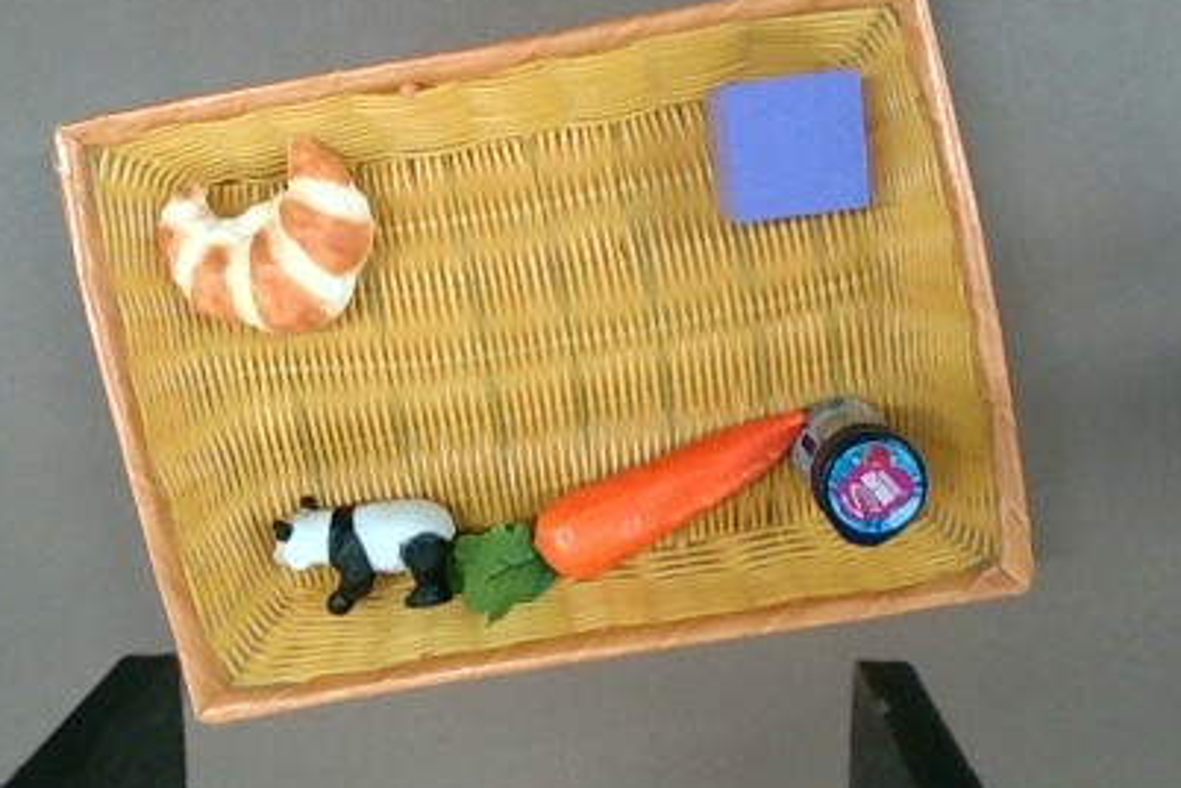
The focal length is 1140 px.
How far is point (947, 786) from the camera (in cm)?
11.8
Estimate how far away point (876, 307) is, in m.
0.556
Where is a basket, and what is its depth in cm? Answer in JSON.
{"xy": [562, 316], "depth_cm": 56.5}
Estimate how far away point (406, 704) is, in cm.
58.6
